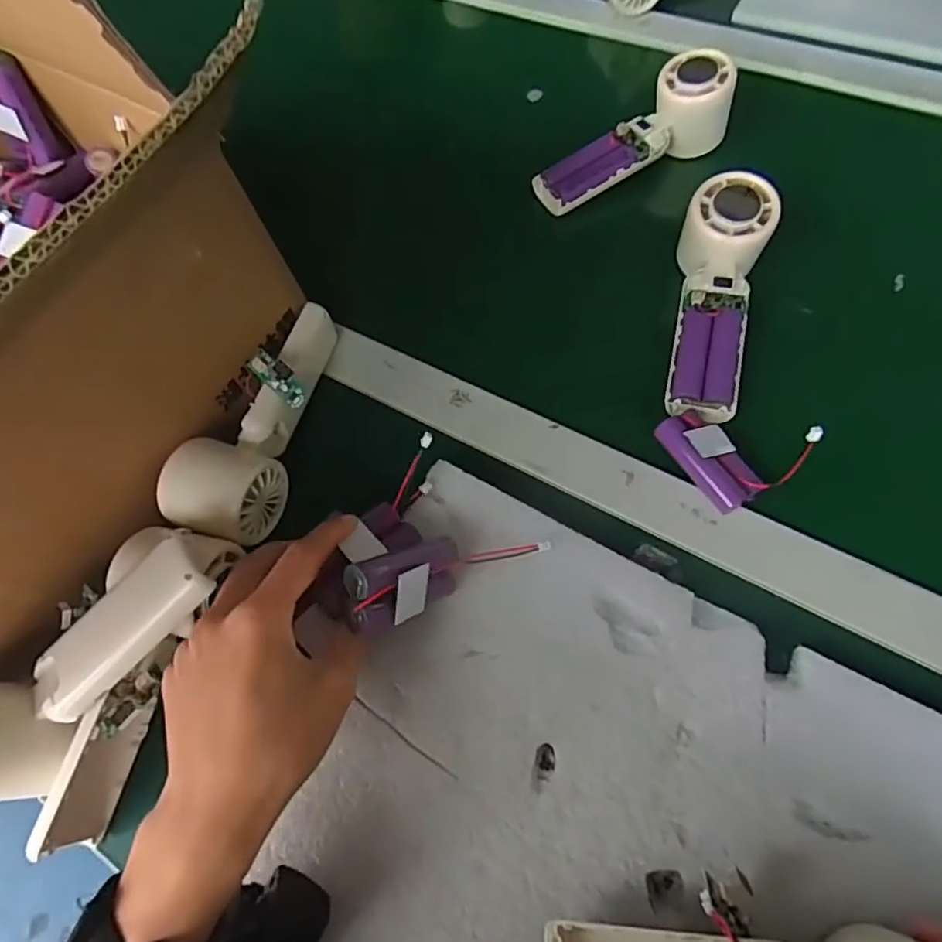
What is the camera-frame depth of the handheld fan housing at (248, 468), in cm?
37.8
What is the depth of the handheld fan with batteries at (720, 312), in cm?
38.3
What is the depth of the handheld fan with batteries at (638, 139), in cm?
47.1
